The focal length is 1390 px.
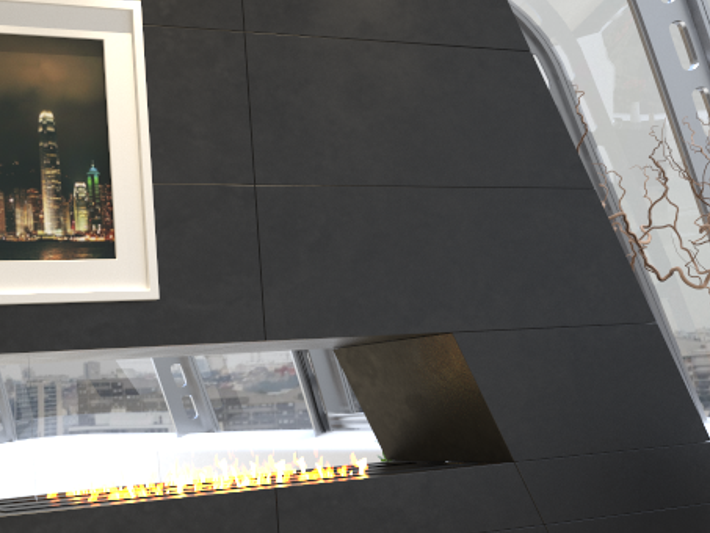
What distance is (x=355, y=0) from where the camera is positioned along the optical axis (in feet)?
13.4

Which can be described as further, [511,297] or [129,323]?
[511,297]

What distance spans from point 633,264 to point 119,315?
274 cm

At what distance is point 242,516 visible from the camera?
12.2 feet

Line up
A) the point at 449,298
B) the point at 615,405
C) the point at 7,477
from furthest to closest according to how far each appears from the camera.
the point at 615,405
the point at 449,298
the point at 7,477

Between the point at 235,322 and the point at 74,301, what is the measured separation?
0.47 metres

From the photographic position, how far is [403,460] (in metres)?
4.43

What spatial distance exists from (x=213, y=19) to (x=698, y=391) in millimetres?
2928

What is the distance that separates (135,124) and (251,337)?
2.15 feet

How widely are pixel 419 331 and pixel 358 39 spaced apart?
873mm

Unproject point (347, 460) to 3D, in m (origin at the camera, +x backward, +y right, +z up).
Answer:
(-4.12, -0.02, -0.57)

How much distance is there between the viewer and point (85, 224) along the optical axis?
3.59 meters

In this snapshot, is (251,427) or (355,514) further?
(251,427)

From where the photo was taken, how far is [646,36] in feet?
19.3

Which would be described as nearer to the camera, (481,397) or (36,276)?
(36,276)

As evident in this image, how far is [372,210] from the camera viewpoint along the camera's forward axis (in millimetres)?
4039

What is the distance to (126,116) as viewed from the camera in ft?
12.1

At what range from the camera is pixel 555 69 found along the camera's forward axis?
5.64m

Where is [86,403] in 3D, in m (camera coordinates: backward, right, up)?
(-3.93, -0.76, -0.39)

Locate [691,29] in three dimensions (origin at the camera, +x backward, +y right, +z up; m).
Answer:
(-6.00, 1.44, 1.01)

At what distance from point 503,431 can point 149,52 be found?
60.2 inches

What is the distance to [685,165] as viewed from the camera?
5.76 meters

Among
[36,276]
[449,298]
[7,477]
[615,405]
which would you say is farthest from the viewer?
[615,405]
